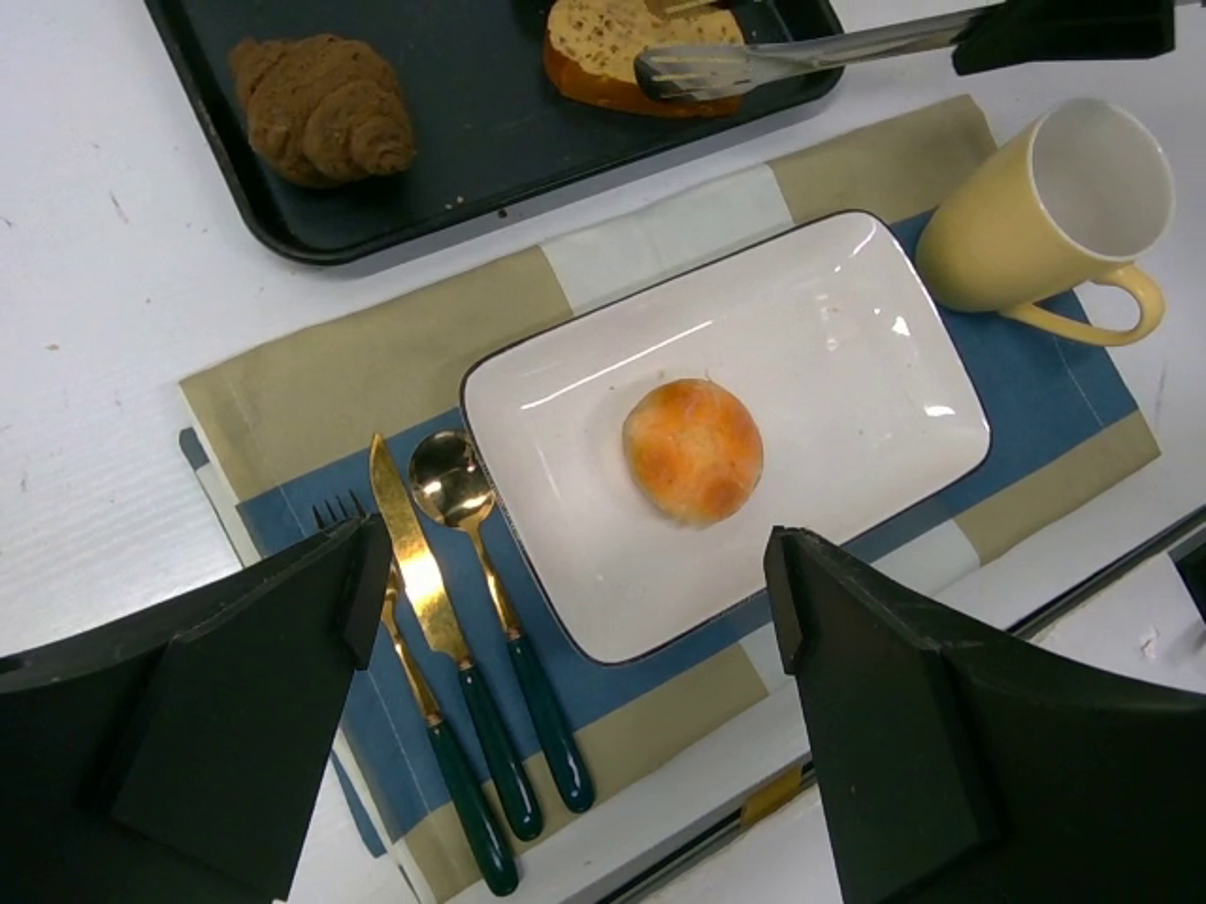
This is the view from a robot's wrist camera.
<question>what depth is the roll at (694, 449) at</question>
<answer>The roll at (694, 449) sits about 32.9 centimeters away.</answer>
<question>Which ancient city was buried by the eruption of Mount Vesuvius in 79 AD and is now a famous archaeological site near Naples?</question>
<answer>The ancient city was Pompeii.</answer>
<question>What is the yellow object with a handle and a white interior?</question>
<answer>The yellow object is a mug.</answer>
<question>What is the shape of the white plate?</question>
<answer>The white plate is rectangular with rounded corners.</answer>
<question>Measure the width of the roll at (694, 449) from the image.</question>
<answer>6.6 centimeters, roughly.</answer>
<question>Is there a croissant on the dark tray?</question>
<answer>Yes, there is a brown croissant on the dark tray.</answer>
